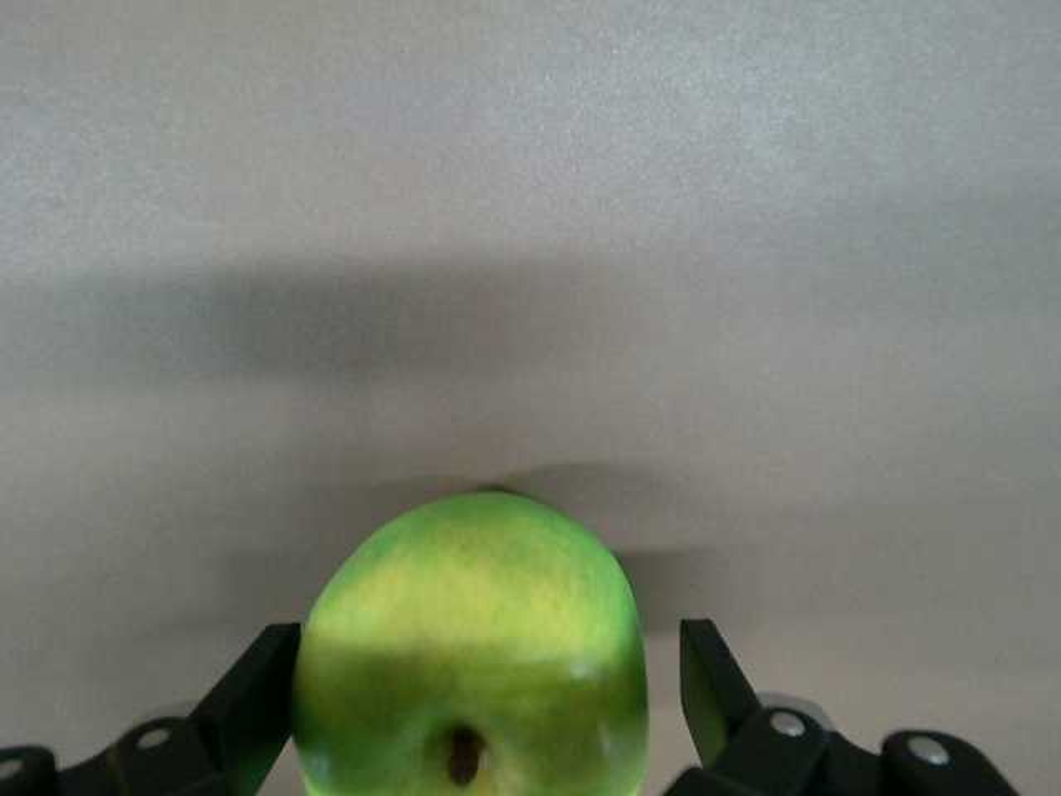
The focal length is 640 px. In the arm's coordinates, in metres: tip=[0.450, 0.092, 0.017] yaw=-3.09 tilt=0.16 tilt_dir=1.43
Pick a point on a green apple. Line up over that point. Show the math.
Green apple: pixel (469, 664)
Going straight down, the gripper lands at: (492, 634)
Error right in the picture ≈ 0.000 m
Error up in the picture ≈ 0.025 m (as if seen from straight overhead; perspective puts the point's pixel below the landing spot)
Picture right, in the arm's axes = (cos(yaw), sin(yaw)) = (cos(-3.09), sin(-3.09)) = (-0.999, -0.052)
Picture up, in the arm's axes = (-sin(yaw), cos(yaw)) = (0.052, -0.999)
Move = error right × picture right + error up × picture up = 0.000 × (-0.999, -0.052) + 0.025 × (0.052, -0.999) = (0.001, -0.025) m
Target = tip + move = (0.450, 0.092) + (0.001, -0.025) = (0.451, 0.067) m
Length of the move = √(0.001² + (-0.025)²) = 0.025 m
Lined up to begin with (within 0.02 m)? 0.025 ≥ 0.02, so no
